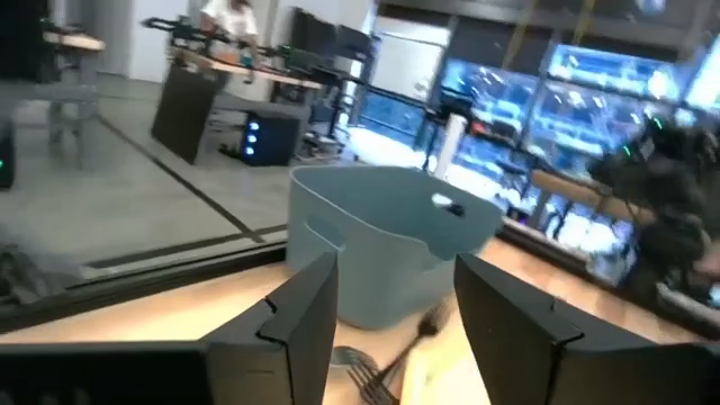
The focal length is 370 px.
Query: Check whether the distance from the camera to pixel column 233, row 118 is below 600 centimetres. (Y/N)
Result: Y
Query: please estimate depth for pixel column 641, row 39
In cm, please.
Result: The depth is 340.7 centimetres.
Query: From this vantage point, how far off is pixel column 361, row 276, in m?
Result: 0.336 metres.
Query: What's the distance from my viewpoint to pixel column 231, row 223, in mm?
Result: Around 2141 millimetres.
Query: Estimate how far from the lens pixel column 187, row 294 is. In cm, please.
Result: About 34.7 centimetres from the camera.
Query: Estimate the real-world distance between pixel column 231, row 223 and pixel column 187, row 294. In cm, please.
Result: Roughly 189.5 centimetres in a straight line.
